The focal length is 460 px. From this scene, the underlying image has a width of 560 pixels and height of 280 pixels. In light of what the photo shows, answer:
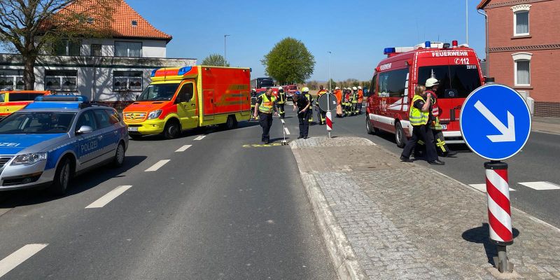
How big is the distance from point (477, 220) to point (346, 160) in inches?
207

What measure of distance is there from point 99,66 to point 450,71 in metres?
34.0

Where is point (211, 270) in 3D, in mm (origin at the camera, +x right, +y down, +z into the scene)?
(-634, 1201, 4250)

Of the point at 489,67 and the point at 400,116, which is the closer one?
the point at 400,116

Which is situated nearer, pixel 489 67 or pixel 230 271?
pixel 230 271

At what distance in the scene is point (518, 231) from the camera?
4.80 metres

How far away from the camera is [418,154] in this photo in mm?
11742

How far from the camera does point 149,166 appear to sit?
1060 cm

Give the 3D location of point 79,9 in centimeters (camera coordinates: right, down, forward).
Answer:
(-1885, -1227, 4344)

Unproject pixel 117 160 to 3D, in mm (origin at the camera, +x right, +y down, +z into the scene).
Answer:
(-3641, 462, 10336)

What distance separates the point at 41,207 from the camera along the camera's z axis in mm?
6848

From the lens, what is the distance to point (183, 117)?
17.5m

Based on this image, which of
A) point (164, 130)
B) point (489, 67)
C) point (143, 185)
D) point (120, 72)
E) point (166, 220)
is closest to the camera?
point (166, 220)

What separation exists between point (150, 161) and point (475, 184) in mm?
7526

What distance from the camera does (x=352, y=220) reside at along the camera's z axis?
213 inches

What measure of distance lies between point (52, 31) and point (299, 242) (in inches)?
1345

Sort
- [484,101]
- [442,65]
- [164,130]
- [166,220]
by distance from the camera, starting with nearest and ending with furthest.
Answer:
[484,101], [166,220], [442,65], [164,130]

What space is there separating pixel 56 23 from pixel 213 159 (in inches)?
1119

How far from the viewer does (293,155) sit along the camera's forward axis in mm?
12000

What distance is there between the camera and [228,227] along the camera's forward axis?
18.5 ft

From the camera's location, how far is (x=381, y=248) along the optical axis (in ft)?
14.5

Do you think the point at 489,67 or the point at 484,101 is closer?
the point at 484,101

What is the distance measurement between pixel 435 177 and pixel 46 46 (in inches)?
1310
